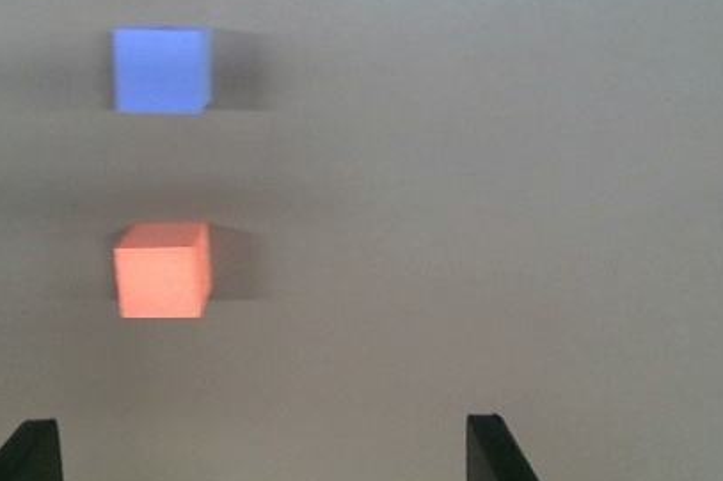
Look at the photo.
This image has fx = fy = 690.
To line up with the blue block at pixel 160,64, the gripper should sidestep left.
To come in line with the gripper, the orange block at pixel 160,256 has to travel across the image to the right.
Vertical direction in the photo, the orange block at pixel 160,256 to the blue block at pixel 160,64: up.
